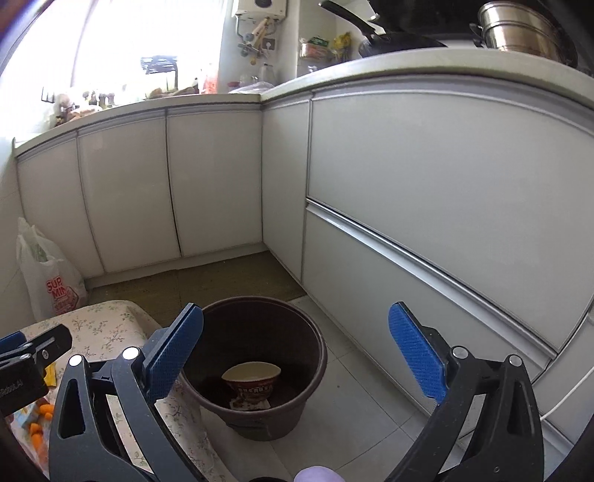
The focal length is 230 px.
Q: Give the depth of the bin at (319, 352) relative to the camera. Answer in inches. Return JSON.
A: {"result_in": 13.6}
Q: Give the depth of the surface at (393, 134) relative to the camera. Answer in inches. Return JSON.
A: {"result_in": 14.4}
Q: Give the depth of the surface at (308, 226) relative to the camera. Answer in inches. Return JSON.
A: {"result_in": 28.1}
Q: Give the depth of the surface at (160, 133) relative to the camera. Answer in inches. Return JSON.
A: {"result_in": 27.5}
